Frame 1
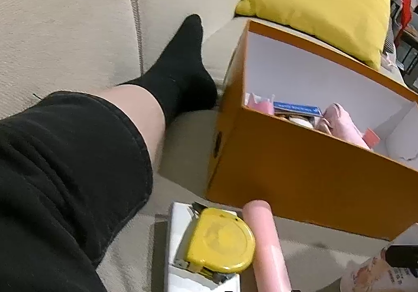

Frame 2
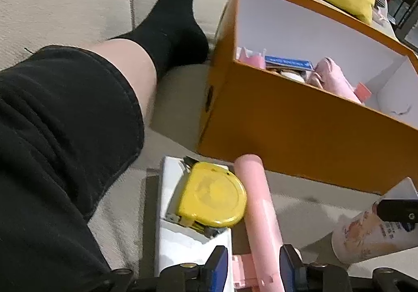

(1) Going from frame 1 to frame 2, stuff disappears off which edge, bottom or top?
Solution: top
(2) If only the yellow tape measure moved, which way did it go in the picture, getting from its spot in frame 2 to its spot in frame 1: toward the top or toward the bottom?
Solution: toward the bottom
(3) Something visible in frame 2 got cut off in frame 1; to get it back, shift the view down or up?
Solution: down
